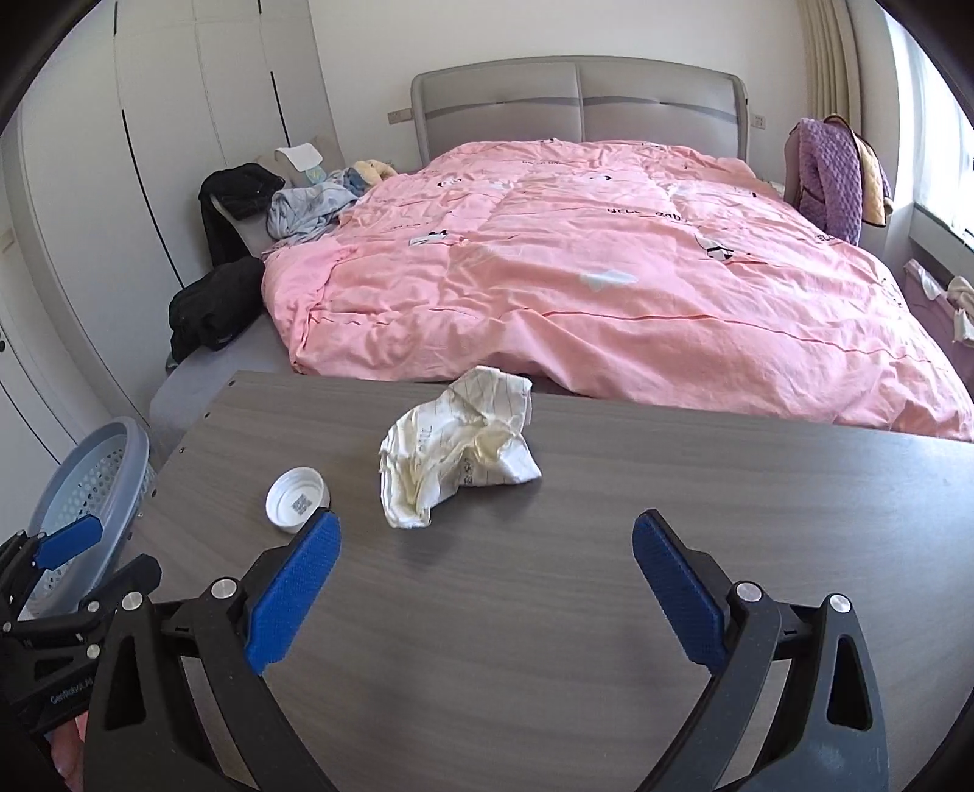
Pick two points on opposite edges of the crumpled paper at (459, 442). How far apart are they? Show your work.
Physical size ≈ 7.7 cm
Edges: (380, 477), (530, 412)
Size in pixels = √((530 - 380)² + (477 - 412)²) = 163 px
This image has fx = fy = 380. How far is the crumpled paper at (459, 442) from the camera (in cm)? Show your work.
Depth = focal length × physical size / size in pixels = 380 × 7.7 / 163 = 18.0 cm
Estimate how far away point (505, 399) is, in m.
0.180
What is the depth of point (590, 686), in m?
0.115
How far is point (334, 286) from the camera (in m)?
0.655
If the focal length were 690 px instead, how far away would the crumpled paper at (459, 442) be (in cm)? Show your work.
Depth = focal length × physical size / size in pixels = 690 × 7.7 / 163 = 32.6 cm
